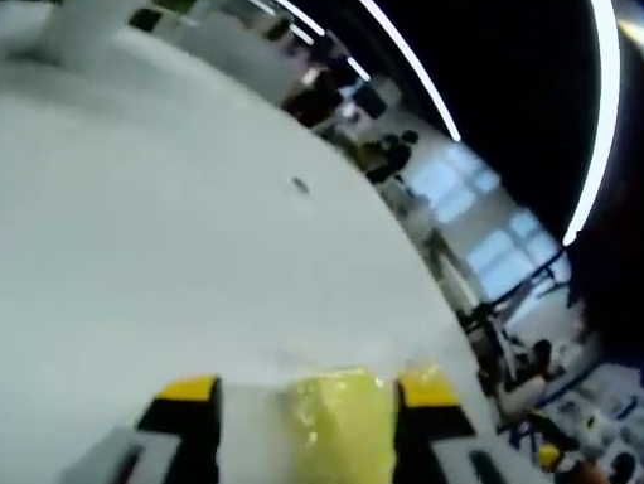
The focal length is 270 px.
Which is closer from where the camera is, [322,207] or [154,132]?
[154,132]

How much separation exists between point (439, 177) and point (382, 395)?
5278mm

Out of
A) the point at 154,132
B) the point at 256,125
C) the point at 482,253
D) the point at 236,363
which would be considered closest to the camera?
the point at 236,363

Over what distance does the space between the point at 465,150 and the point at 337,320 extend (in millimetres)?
5486

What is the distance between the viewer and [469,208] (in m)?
4.245

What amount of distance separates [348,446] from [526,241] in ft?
15.819

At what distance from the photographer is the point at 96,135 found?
15.6cm

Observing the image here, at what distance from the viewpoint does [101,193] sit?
13.6 centimetres

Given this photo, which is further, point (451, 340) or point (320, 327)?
point (451, 340)

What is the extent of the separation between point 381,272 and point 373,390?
32.1 cm

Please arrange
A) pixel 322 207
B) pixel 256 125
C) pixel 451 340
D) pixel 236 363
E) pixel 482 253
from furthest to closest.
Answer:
pixel 482 253, pixel 451 340, pixel 256 125, pixel 322 207, pixel 236 363

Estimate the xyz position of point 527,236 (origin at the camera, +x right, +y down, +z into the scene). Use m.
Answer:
(3.497, -0.156, 3.487)

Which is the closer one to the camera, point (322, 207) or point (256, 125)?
point (322, 207)

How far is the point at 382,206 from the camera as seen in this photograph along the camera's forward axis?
1021mm

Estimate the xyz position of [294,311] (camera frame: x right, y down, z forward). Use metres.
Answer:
(-0.024, 0.060, 0.220)

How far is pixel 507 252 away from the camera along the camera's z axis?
11.937 ft

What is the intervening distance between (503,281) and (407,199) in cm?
210.5

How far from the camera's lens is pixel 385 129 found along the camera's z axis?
221.74 inches

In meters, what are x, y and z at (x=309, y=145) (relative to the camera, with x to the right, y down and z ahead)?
(-0.035, -0.288, 0.752)

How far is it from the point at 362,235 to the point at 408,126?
580.4 cm

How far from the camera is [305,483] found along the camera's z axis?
0.357 ft

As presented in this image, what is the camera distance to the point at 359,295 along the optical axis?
1.114ft

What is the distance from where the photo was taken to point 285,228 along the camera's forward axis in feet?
1.005
